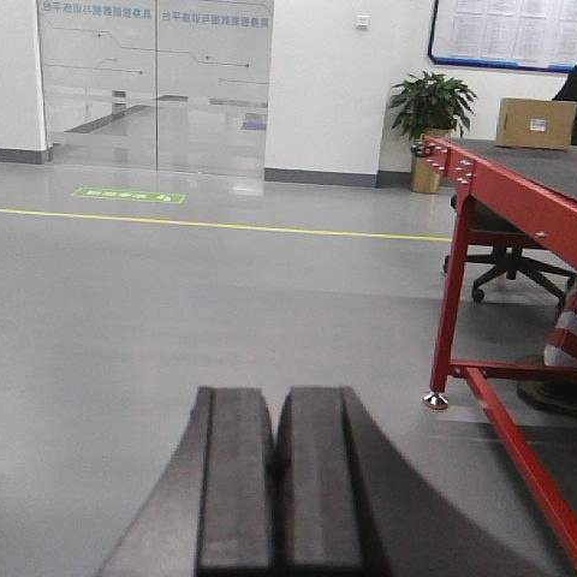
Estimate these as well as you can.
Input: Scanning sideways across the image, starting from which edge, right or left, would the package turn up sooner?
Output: Right
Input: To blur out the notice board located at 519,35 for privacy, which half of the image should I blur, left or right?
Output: Right
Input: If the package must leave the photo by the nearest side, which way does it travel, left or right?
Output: Right
